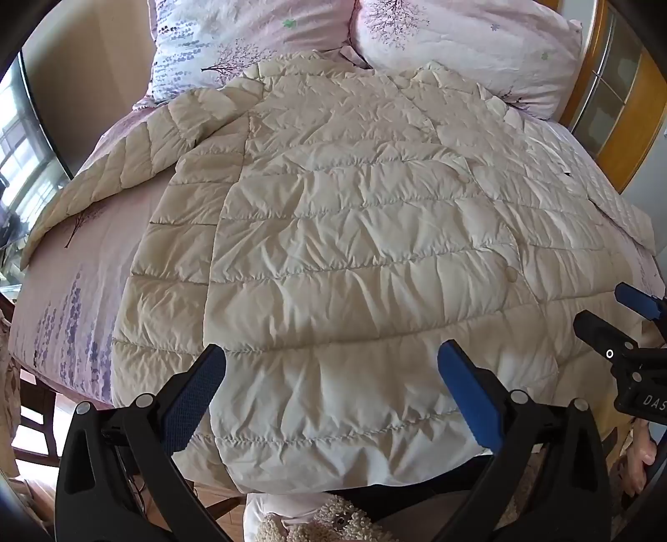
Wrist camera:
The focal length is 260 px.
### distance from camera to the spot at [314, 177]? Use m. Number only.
0.186

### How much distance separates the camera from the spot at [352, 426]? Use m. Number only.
0.101

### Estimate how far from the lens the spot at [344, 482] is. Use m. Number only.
0.091

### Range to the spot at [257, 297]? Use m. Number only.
0.137

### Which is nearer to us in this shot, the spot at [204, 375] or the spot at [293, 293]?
spot at [204, 375]

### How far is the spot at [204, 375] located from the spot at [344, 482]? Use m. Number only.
0.081

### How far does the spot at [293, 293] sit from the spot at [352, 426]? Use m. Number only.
0.075

